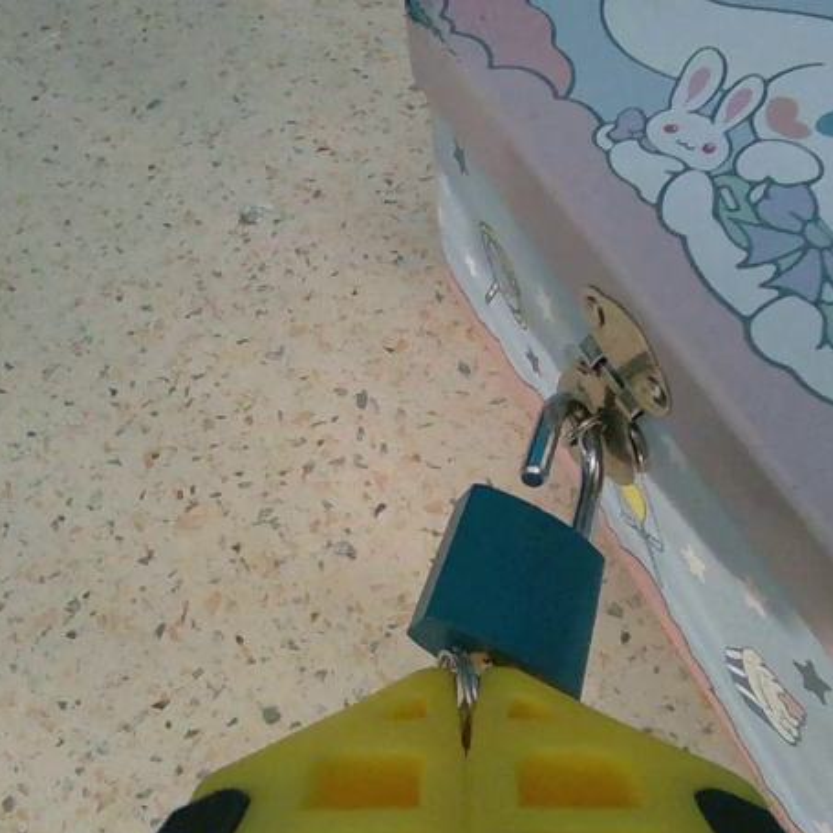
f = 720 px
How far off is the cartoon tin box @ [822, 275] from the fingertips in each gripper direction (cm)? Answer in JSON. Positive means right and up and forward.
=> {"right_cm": 4.7, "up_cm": 5.1, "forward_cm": 2.7}
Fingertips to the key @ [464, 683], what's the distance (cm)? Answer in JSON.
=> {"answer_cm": 0.9}
